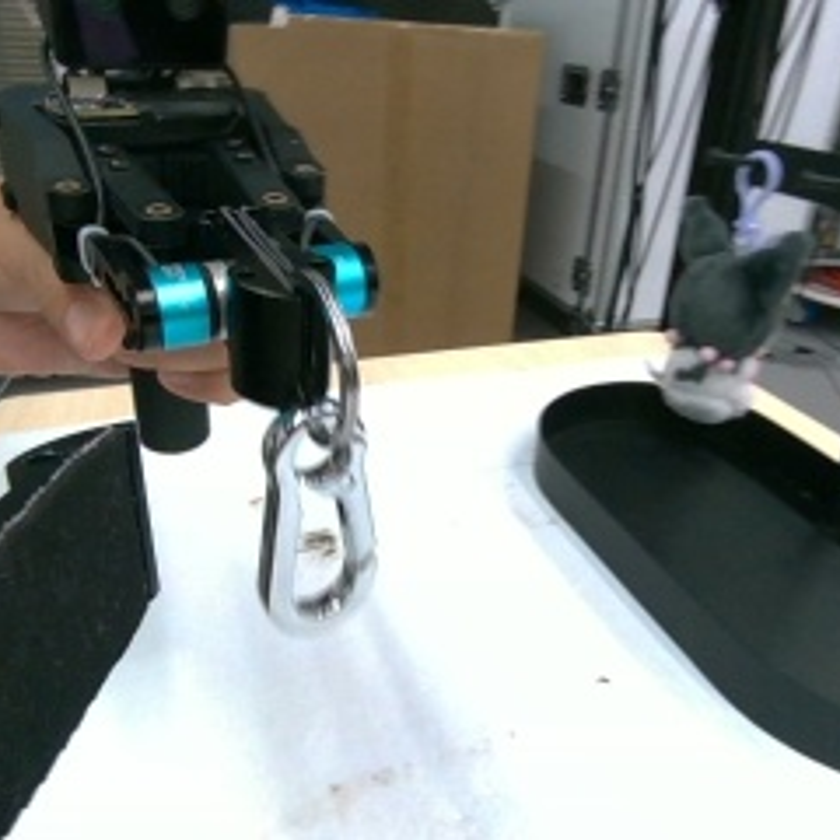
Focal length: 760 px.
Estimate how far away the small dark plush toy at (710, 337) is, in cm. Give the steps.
Actual span ≈ 9.9 cm
Opposite edges: (684, 413), (739, 254)
Apparent span = sqrt((739 - 684)^2 + (413 - 254)^2) = 168 px
Depth = focal length * actual span / apparent span = 760 * 9.9 / 168 = 44.8 cm
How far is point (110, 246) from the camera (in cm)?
15.7
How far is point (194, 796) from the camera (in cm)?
26.3
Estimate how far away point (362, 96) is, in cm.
177.7
